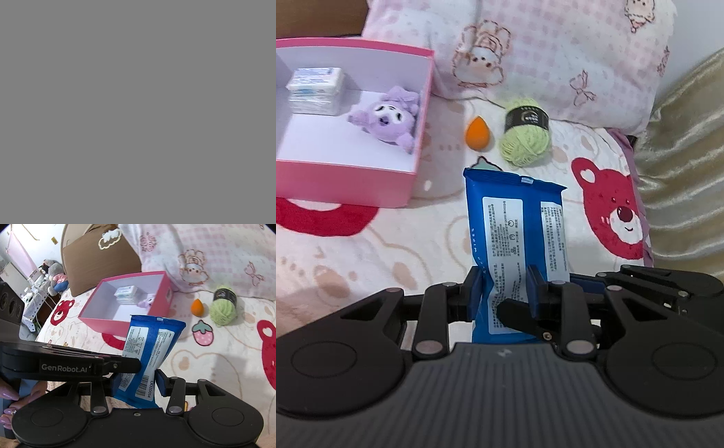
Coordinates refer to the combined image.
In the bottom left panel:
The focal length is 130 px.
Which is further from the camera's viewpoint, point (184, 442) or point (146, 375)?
point (146, 375)

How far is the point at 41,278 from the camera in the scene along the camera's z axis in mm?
1008

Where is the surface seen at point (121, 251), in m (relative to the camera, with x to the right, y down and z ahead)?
(-0.060, -0.362, 0.408)

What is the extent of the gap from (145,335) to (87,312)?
34.9 cm

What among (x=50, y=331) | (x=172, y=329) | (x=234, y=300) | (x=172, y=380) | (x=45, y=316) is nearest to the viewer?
(x=172, y=380)

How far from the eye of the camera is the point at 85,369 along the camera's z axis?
0.073 meters

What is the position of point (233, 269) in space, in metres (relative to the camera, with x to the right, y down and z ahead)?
(0.261, -0.199, 0.231)

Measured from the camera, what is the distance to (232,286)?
0.264 meters

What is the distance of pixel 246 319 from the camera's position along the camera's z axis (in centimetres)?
24.3

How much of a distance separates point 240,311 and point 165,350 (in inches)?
11.98

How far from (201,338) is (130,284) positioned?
291 millimetres

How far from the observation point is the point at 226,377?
22.3 cm

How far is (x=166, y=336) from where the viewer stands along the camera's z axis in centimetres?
12.2

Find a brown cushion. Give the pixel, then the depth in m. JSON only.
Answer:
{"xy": [96, 260], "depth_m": 0.482}

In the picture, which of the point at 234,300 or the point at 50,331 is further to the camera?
the point at 50,331

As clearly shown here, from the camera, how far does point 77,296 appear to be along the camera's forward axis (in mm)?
676

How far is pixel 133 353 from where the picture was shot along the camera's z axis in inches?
5.21

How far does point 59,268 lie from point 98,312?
931 millimetres
